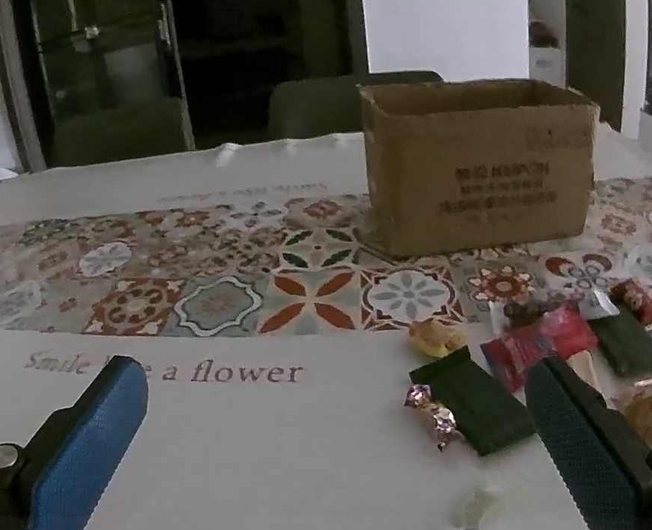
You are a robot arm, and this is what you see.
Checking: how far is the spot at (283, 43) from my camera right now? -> Depth: 165.1 cm.
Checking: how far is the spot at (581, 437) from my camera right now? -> Depth: 7.6 cm.
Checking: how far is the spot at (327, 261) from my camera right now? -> Depth: 48.8 cm.
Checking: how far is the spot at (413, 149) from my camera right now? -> Depth: 40.4 cm.
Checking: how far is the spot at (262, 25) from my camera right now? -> Depth: 161.5 cm.
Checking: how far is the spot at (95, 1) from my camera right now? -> Depth: 148.7 cm.
